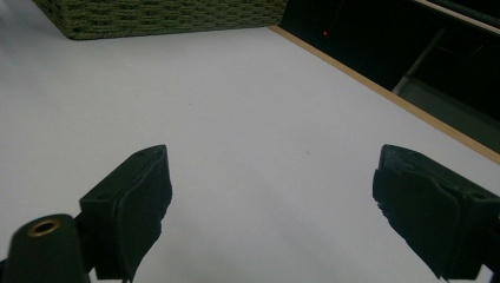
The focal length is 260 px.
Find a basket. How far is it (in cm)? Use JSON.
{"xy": [85, 19], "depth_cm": 27.2}
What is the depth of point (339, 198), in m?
0.211
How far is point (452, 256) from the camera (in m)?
0.065
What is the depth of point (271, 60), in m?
0.381
